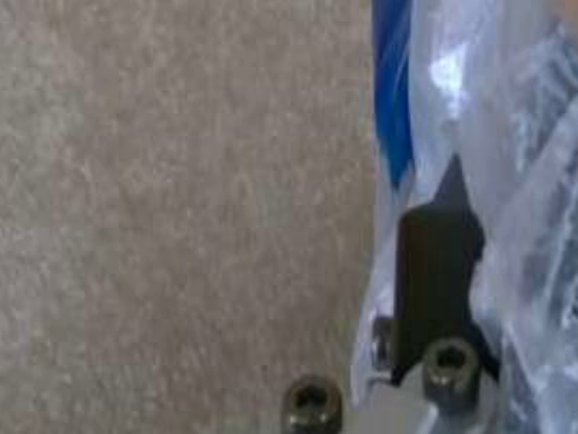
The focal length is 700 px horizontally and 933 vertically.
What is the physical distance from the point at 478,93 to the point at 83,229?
1.111 ft

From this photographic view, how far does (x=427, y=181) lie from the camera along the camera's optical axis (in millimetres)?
136

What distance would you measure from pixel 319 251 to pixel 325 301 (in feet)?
0.08

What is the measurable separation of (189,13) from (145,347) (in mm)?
165

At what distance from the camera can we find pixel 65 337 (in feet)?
1.35

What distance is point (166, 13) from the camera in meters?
0.47

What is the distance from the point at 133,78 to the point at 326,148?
0.12 meters

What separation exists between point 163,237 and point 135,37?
10.1 cm

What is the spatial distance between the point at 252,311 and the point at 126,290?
7.1 centimetres

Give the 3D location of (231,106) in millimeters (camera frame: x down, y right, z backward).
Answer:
(-53, -34, -458)

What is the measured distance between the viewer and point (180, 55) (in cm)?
46.3

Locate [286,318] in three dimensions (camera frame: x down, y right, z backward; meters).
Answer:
(0.045, 0.001, -0.425)

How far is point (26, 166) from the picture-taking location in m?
0.43

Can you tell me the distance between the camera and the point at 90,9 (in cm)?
46.4

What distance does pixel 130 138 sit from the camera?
44.5 centimetres

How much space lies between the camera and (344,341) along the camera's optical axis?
423mm

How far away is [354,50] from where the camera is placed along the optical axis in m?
0.48

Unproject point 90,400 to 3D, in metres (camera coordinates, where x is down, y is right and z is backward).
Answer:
(0.074, -0.103, -0.403)
